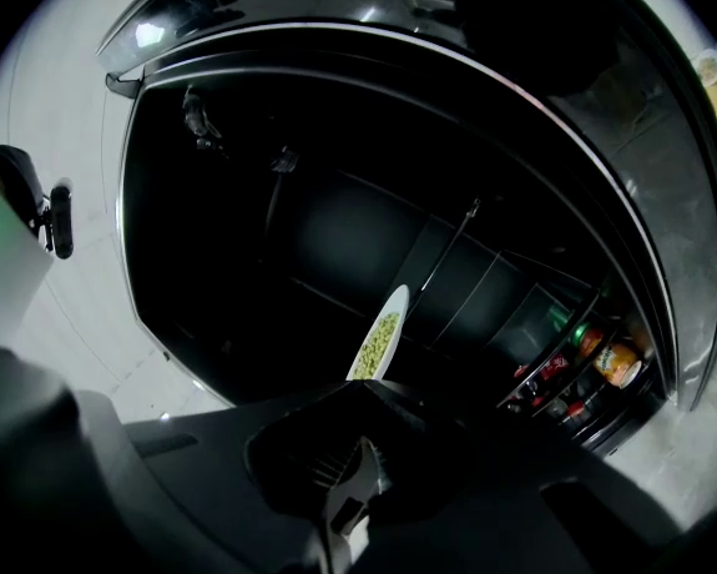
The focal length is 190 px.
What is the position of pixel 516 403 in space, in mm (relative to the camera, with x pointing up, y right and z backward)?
(-253, 341, -296)

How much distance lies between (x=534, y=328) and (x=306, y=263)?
0.56 metres

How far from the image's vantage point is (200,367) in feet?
0.66

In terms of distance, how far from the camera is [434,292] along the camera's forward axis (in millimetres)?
383

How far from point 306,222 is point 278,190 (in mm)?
96

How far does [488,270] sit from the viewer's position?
337mm

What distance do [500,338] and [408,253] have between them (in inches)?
12.12

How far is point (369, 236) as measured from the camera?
1.213 feet

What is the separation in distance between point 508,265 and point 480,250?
72 mm

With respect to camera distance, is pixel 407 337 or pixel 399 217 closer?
pixel 399 217

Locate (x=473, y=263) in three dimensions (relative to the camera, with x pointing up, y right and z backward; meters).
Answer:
(0.046, 0.227, -0.340)

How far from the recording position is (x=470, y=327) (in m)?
0.39

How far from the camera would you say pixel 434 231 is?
0.34 m

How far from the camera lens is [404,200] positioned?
32.9 centimetres

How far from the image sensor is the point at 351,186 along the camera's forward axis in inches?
13.37

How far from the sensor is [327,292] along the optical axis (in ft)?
1.44

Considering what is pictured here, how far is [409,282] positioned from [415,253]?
62 mm

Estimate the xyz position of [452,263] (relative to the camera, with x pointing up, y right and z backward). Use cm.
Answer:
(4.6, 18.5, -35.1)

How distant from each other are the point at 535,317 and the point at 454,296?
0.706ft
